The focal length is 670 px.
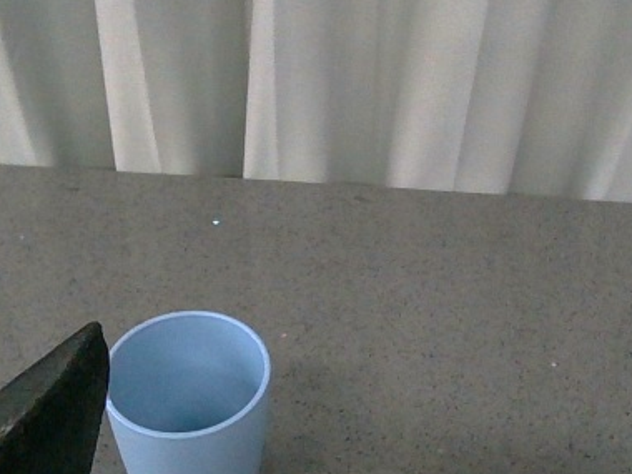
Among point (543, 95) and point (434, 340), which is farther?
point (543, 95)

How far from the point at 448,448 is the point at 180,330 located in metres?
0.181

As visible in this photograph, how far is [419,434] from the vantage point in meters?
0.415

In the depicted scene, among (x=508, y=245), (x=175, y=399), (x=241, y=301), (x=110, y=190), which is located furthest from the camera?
(x=110, y=190)

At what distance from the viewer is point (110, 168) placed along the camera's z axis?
28.09 inches

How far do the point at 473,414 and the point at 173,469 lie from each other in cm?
21.0

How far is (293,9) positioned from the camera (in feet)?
1.804

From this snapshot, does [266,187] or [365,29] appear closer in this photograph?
[365,29]

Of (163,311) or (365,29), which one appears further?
(365,29)

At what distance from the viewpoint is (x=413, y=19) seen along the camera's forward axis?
57.4cm

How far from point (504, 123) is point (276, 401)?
0.346 m

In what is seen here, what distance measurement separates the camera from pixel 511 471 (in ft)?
1.292

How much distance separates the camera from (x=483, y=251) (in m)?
0.581

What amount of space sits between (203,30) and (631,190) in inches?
17.42

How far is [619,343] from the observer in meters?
0.488

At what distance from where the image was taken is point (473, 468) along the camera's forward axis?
39.5cm

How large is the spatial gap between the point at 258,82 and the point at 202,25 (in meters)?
0.077

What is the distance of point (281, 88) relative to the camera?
0.600 m

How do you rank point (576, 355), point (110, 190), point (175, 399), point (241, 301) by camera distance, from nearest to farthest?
point (175, 399)
point (576, 355)
point (241, 301)
point (110, 190)

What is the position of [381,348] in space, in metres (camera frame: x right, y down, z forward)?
(0.047, 0.079, 0.477)

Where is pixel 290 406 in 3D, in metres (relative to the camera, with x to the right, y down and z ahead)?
(-0.017, 0.108, 0.431)

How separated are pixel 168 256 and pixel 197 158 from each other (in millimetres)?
151

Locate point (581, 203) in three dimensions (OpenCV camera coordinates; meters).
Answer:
(0.262, -0.033, 0.653)
